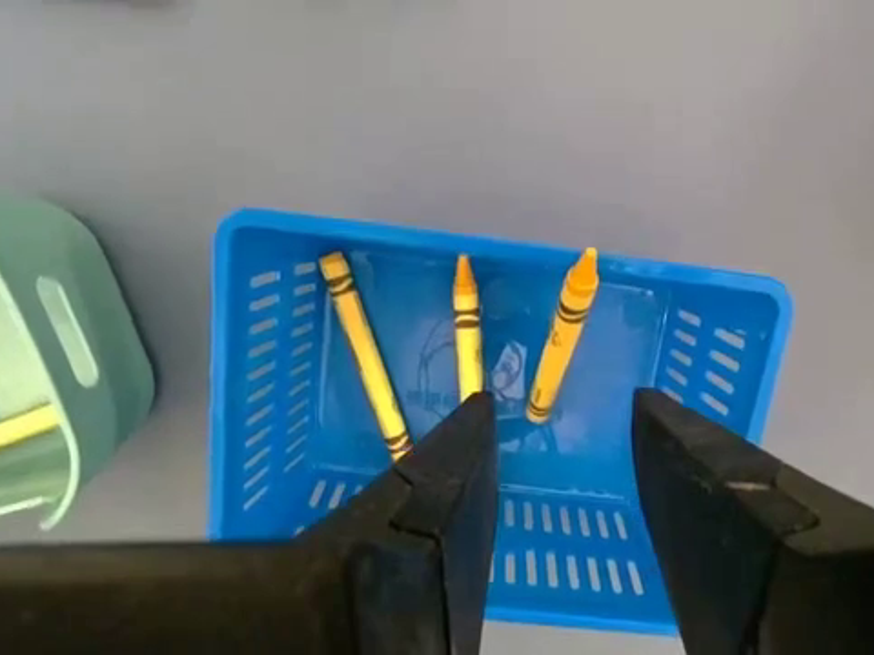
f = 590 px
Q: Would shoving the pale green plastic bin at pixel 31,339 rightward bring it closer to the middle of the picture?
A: yes
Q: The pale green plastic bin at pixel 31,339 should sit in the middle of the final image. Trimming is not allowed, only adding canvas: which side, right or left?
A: left
